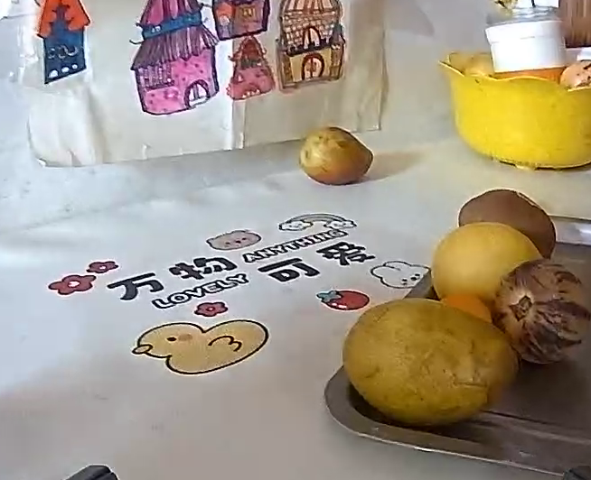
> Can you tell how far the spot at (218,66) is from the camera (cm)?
58.9 cm
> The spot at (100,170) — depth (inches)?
22.1 in
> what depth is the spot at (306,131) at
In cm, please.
66.5 cm
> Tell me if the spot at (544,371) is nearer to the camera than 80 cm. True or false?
True
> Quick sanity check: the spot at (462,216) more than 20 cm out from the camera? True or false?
True
